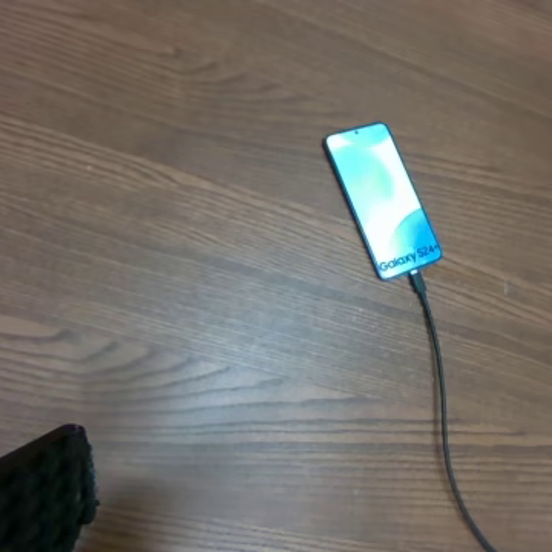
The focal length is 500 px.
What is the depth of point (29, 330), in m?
0.39
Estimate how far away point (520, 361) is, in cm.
51.9
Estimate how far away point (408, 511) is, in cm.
44.8
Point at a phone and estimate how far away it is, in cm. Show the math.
Pixel: (361, 147)
Edge pixels: (355, 130), (412, 269)
Size in pixels = sqrt((412 - 355)^2 + (269 - 130)^2) = 150 px
Real size ≈ 15.3 cm
Depth = focal length * real size / size in pixels = 500 * 15.3 / 150 = 51.0 cm
